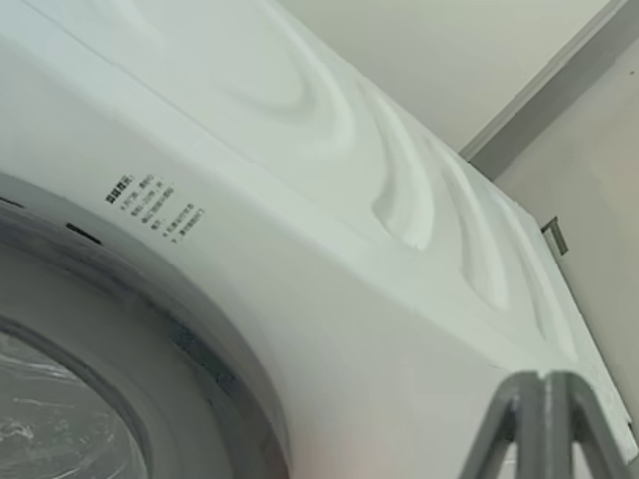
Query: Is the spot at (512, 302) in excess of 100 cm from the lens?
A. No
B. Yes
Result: A
